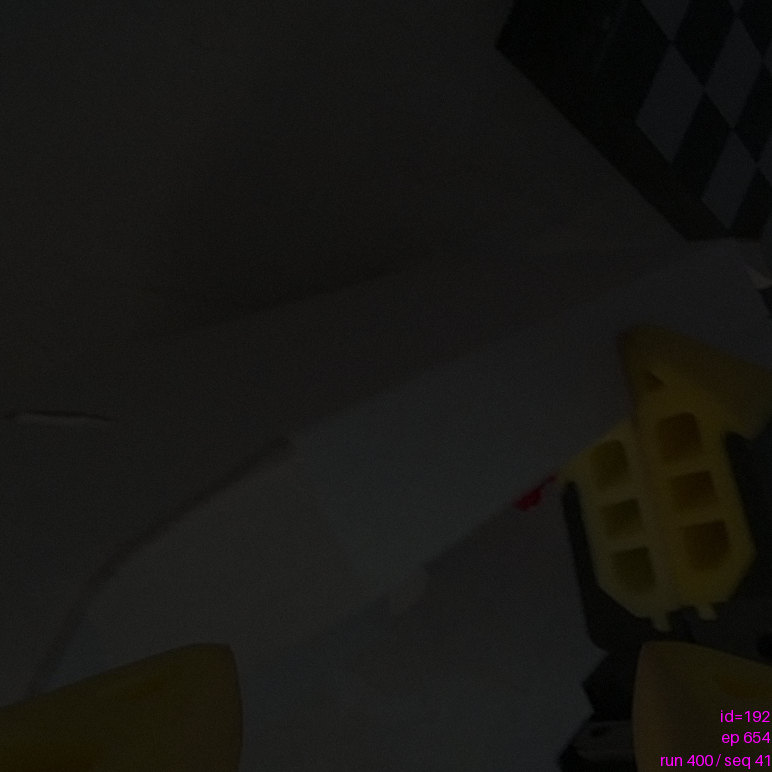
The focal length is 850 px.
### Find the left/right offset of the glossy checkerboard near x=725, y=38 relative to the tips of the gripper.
14.1 centimeters to the right

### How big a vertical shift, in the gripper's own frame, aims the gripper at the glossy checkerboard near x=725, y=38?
3.5 centimeters up

